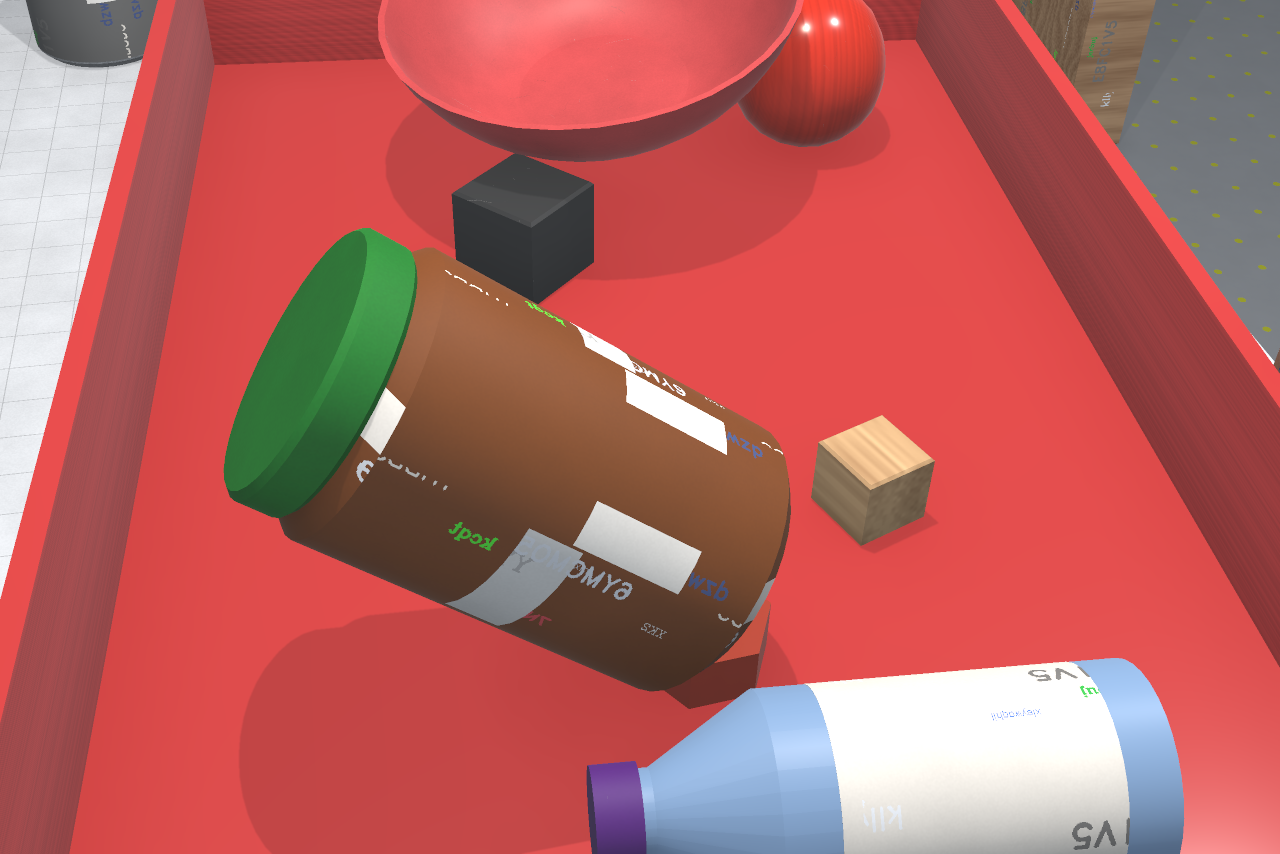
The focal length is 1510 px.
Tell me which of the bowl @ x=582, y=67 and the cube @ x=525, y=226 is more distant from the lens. The bowl.
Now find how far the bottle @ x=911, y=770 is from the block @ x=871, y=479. 0.150 metres.
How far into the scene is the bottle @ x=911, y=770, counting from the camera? 0.391 metres.
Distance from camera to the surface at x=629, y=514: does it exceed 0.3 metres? Yes.
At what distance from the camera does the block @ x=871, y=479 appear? 0.523 metres.
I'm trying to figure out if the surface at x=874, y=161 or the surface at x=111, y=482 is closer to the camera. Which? The surface at x=111, y=482.
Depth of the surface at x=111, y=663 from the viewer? 0.490 metres.
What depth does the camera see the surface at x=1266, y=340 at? 1.657 metres.
